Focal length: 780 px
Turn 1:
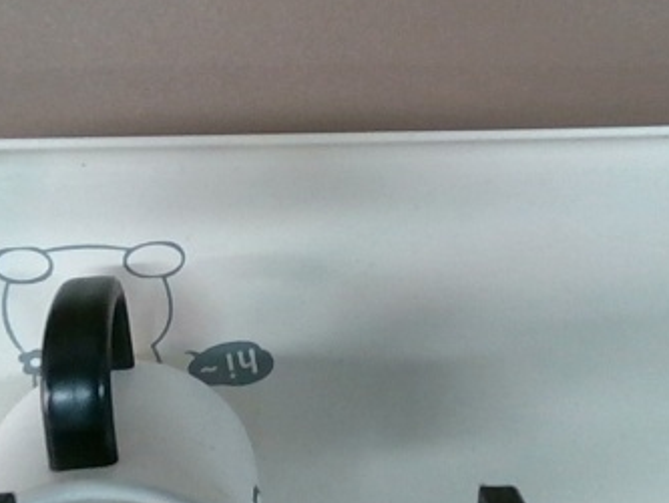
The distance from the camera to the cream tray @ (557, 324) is 28.2 cm.
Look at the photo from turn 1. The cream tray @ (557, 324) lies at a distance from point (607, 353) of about 2.4 cm.
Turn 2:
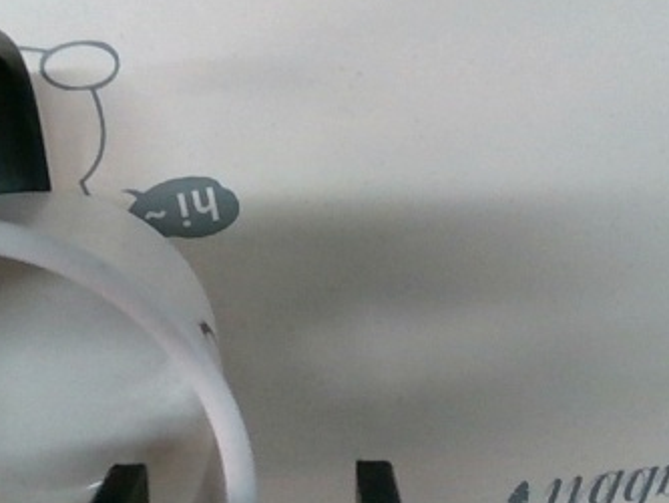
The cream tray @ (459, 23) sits 20.6 cm from the camera.
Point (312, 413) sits 21.8 cm from the camera.
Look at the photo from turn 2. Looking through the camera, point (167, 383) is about 20.6 cm away.
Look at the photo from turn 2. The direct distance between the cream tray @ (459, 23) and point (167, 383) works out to 12.3 cm.
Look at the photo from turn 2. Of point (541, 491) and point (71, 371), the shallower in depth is point (71, 371).
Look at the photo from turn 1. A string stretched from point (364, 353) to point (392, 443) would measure 3.7 cm.
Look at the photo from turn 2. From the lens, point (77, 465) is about 20.7 cm away.
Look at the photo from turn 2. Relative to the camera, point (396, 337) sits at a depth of 21.8 cm.
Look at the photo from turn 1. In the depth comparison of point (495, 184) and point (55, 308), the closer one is point (55, 308).
